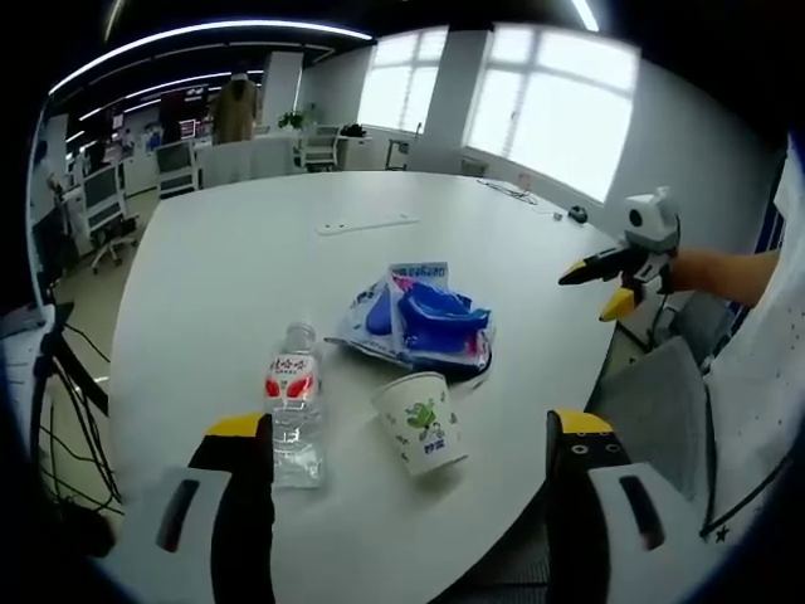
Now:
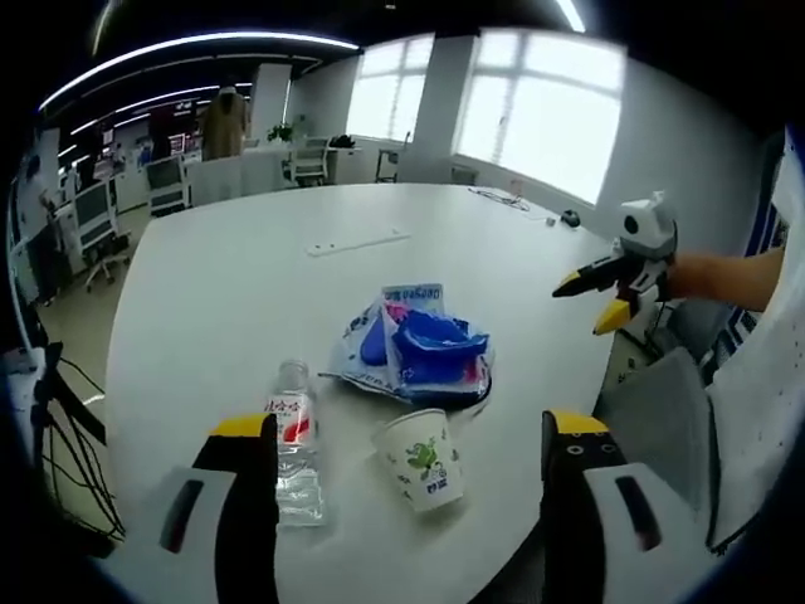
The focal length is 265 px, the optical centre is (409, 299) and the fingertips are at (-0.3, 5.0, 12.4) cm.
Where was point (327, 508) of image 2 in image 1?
[326, 469]
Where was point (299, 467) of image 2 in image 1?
[301, 425]
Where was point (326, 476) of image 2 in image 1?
[327, 436]
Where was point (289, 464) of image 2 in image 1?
[292, 421]
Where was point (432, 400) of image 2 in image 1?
[433, 367]
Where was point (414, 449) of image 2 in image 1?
[414, 409]
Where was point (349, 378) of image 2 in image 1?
[353, 343]
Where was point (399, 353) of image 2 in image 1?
[404, 320]
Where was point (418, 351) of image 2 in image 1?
[422, 319]
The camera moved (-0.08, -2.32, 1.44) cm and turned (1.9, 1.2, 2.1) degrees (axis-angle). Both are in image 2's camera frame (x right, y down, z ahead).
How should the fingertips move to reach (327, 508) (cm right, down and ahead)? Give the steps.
Same point in image 1: (326, 469)
Lens distortion: too large to triangulate
Depth ≈ 17.2 cm
Right of the camera ≈ -7.3 cm
Down from the camera ≈ 18.5 cm
Offset = (right, down, depth) - fingertips = (-7.3, 18.5, 17.2) - (-0.3, 5.0, 12.4) = (-7.0, 13.5, 4.8) cm
Between the fingers? no
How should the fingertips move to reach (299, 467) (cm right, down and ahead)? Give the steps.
Same point in image 1: (301, 425)
Lens distortion: too large to triangulate
Depth ≈ 16.7 cm
Right of the camera ≈ -8.7 cm
Down from the camera ≈ 13.4 cm
Offset = (right, down, depth) - fingertips = (-8.7, 13.4, 16.7) - (-0.3, 5.0, 12.4) = (-8.4, 8.4, 4.3) cm
Between the fingers? no
